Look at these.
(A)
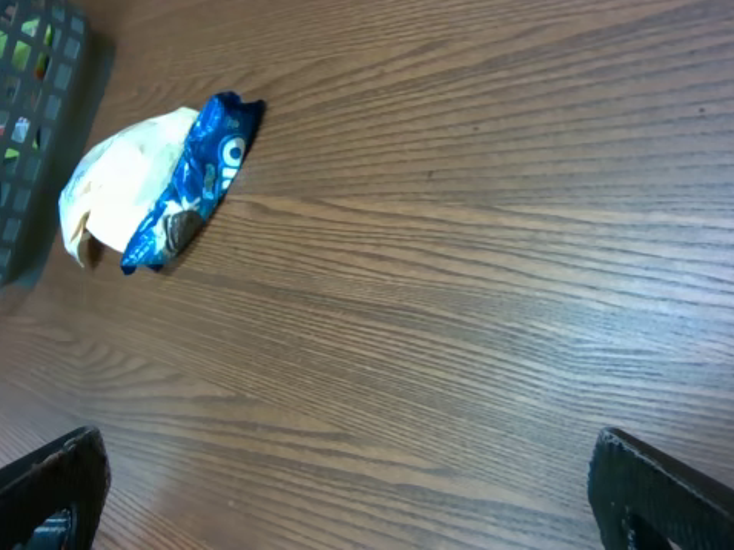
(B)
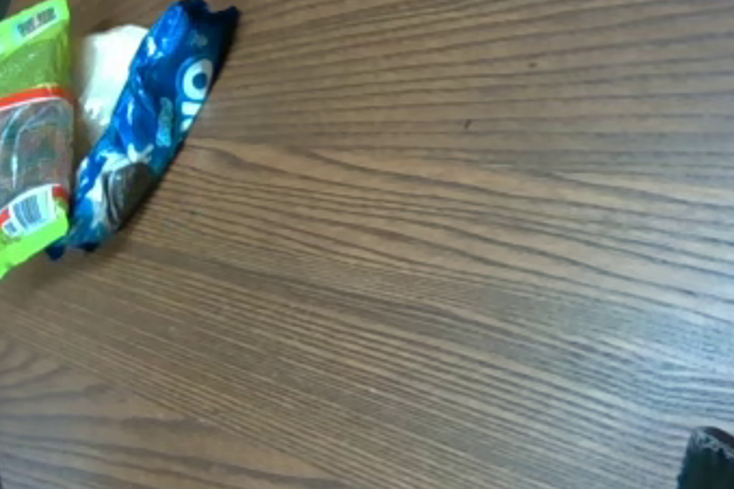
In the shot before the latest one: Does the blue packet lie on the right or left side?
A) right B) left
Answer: B) left
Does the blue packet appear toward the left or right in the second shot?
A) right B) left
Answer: B) left
